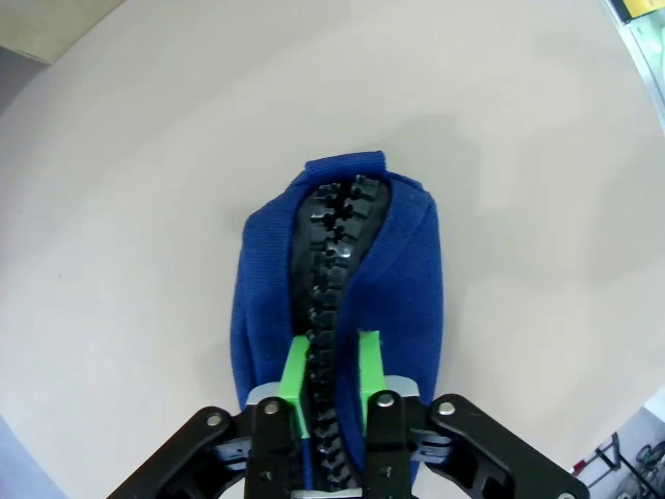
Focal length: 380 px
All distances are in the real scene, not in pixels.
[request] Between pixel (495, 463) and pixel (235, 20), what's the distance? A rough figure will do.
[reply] 24 cm
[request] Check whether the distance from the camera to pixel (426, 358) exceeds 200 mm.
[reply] no
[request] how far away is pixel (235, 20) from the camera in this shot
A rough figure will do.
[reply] 19 cm
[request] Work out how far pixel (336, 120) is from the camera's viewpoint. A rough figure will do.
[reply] 20 cm
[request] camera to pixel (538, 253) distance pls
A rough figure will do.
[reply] 21 cm
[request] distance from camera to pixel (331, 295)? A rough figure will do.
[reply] 13 cm
